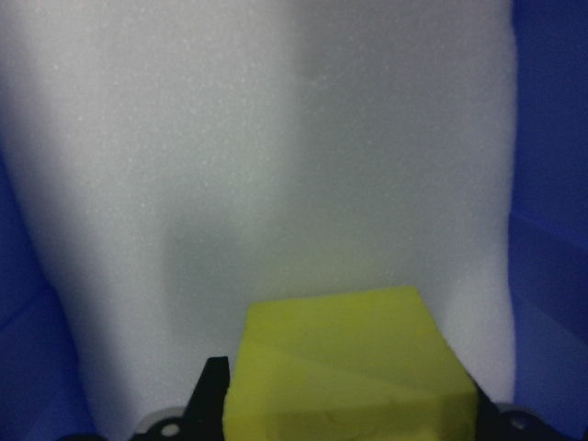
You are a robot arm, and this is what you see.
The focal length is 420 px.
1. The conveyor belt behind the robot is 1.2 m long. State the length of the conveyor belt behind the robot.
1.2 m
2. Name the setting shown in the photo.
Inside a blue bin
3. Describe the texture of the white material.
It has a fine, grainy, foam-like texture.
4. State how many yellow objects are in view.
One
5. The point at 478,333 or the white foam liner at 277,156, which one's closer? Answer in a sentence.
Between the point at 478,333 and the white foam liner at 277,156, the nearer to the camera turns out to be the white foam liner at 277,156.
